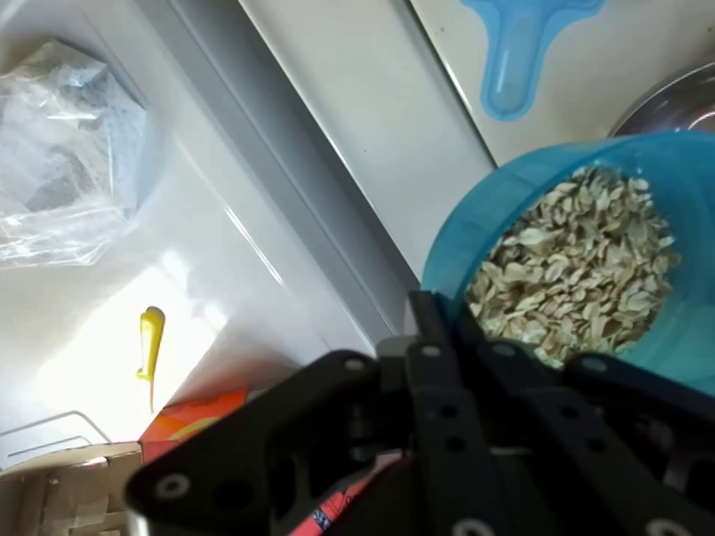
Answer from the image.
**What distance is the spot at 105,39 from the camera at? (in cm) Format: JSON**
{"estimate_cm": 36.4}

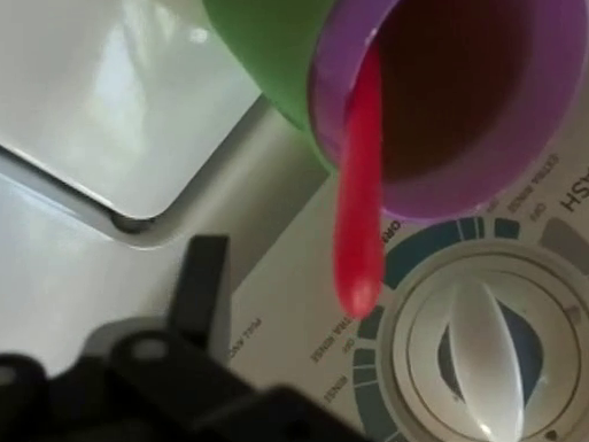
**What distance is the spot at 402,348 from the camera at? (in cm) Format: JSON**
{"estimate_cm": 27.6}

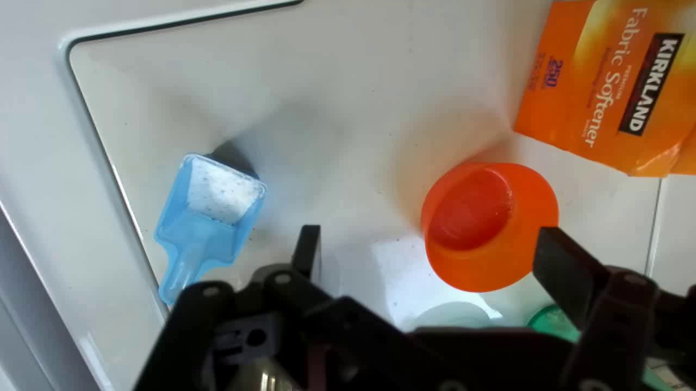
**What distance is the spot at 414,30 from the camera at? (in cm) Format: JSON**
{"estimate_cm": 30.9}

